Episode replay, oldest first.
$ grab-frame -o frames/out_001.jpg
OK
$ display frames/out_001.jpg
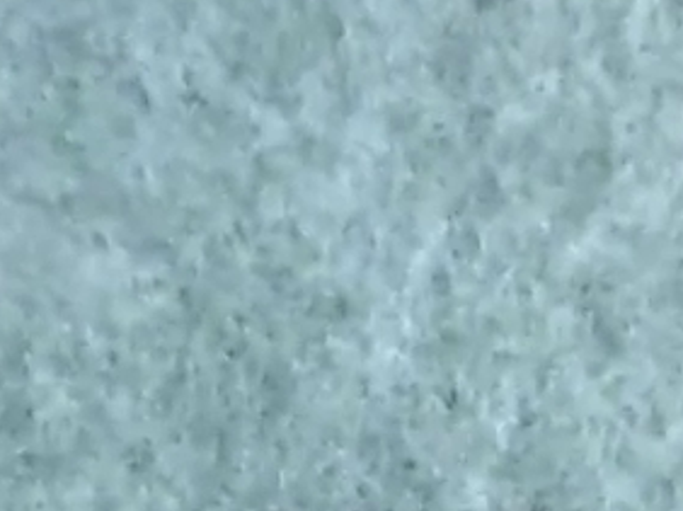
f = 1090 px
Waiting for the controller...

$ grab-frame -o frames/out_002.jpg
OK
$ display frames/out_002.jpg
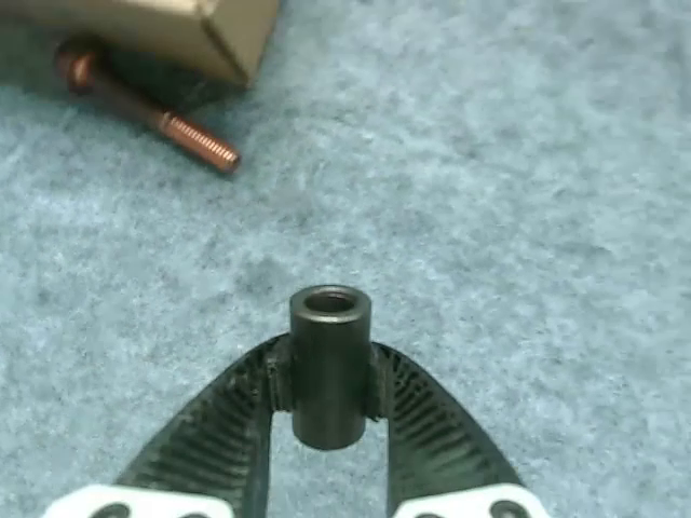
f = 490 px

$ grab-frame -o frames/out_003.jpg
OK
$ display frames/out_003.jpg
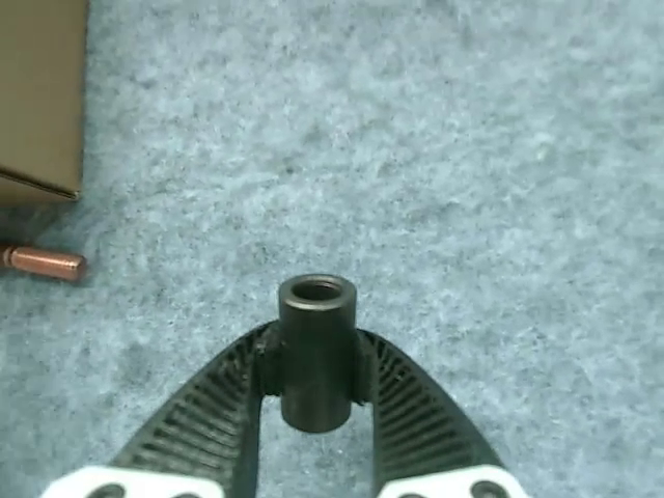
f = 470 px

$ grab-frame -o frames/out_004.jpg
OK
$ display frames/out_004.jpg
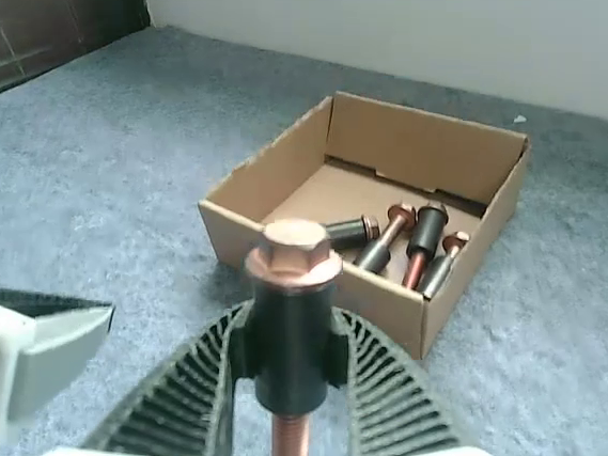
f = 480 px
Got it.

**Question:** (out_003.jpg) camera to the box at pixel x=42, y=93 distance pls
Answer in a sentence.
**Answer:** The photo places the box at pixel x=42, y=93 at a depth of 0.167m.

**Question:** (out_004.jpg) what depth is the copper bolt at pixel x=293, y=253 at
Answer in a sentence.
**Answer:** Relative to the camera, the copper bolt at pixel x=293, y=253 sits at a depth of 0.102m.

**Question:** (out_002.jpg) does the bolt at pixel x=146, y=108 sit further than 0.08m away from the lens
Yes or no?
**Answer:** yes

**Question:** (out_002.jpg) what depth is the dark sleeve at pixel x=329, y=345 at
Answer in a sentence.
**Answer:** The depth at the dark sleeve at pixel x=329, y=345 is 0.105m.

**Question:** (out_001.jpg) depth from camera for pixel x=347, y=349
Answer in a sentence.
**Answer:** Pixel x=347, y=349 appears at a camera distance of 0.120m.

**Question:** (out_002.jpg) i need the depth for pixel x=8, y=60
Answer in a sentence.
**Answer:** Seen from the camera, pixel x=8, y=60 lies at a depth of 0.193m.

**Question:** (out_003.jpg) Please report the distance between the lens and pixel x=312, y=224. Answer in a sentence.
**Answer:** Measured from the camera, pixel x=312, y=224 is 0.160m away.

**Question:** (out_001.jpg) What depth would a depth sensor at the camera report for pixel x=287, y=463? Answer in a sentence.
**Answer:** Along the camera's viewing axis, pixel x=287, y=463 is 0.124m out.

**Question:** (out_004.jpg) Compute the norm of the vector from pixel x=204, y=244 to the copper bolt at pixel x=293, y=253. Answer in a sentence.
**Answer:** The vector from pixel x=204, y=244 to the copper bolt at pixel x=293, y=253 has a length of 0.251m.

